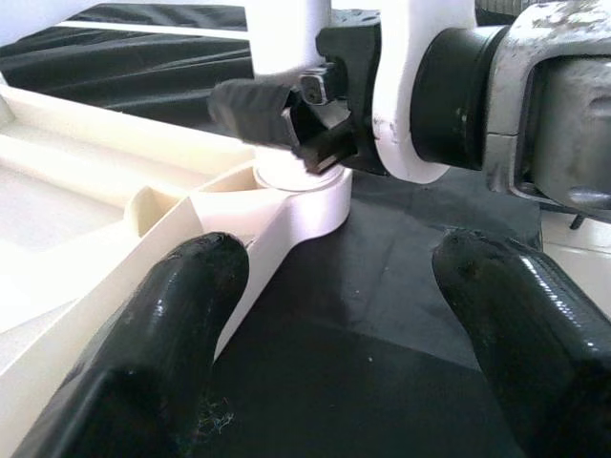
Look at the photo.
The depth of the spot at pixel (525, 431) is 68 millimeters.
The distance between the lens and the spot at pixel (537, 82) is 97 millimeters.
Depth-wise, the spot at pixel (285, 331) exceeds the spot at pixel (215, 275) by 117 millimeters.
